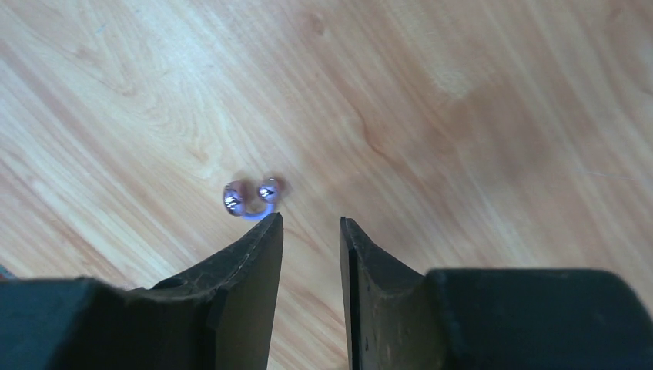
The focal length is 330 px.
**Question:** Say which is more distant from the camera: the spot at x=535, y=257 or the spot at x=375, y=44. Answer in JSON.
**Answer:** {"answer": "spot at x=535, y=257"}

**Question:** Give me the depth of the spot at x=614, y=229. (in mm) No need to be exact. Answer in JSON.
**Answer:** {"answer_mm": 166}

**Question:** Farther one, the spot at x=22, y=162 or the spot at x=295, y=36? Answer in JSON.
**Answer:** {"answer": "spot at x=22, y=162"}

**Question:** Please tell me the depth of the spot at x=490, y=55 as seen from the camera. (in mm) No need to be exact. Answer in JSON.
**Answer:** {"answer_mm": 145}

